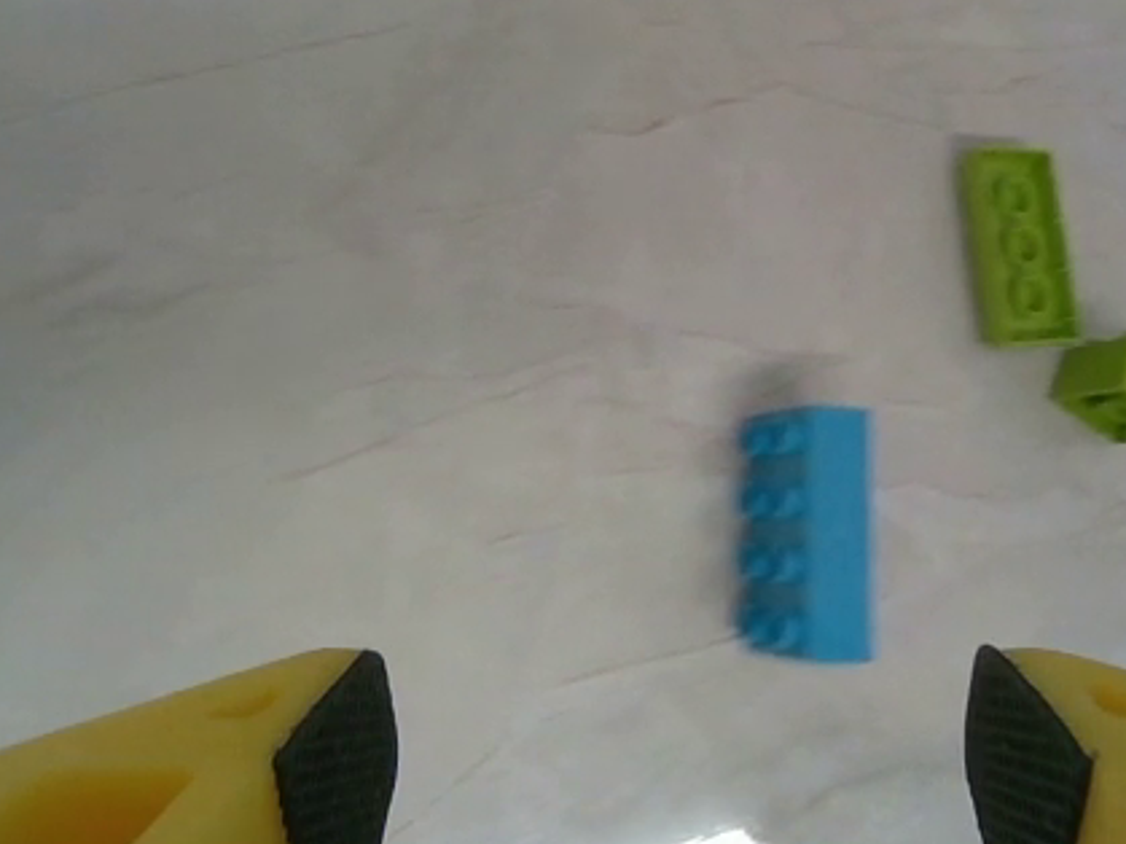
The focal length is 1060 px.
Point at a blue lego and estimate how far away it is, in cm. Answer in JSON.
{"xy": [804, 560], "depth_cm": 26.0}
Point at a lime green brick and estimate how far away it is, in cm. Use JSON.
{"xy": [1121, 385], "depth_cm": 31.5}
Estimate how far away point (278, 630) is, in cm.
23.7
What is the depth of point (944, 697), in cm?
30.4
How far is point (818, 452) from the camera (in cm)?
26.6
